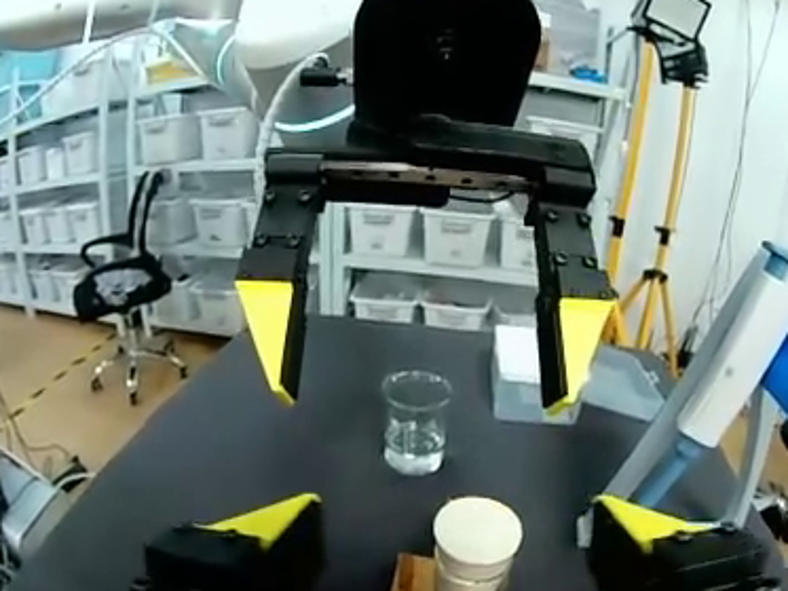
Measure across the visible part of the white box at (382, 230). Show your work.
Physical size ~ 25.3 cm
Edges: (352, 228), (411, 232)
Apparent size = sqrt((411 - 352)**2 + (232 - 228)**2) = 59 px
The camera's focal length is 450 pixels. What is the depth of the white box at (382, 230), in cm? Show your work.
Depth = focal length * physical size / apparent size = 450 * 25.3 / 59 = 193.0 cm
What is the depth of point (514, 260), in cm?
185.3
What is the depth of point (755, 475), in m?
0.301
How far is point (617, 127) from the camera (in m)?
1.795
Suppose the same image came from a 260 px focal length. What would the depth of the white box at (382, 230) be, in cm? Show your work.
Depth = focal length * physical size / apparent size = 260 * 25.3 / 59 = 111.5 cm
